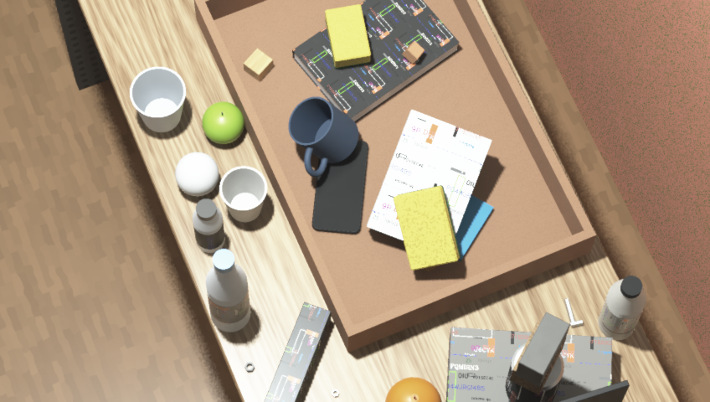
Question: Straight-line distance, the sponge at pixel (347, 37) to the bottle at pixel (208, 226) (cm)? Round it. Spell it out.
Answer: Thirty-eight centimetres.

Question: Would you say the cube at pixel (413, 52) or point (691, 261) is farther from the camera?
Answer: Point (691, 261).

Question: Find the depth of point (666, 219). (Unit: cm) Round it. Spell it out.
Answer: Three hundred seventy-eight centimetres.

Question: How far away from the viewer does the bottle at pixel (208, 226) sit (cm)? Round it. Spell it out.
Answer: Three hundred five centimetres.

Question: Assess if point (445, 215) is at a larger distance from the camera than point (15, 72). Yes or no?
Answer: No.

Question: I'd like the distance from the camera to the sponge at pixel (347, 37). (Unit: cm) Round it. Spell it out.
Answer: Three hundred twenty centimetres.

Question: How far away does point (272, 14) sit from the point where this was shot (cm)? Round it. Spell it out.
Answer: Three hundred twenty-nine centimetres.

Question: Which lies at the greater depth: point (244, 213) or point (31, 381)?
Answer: Point (31, 381).

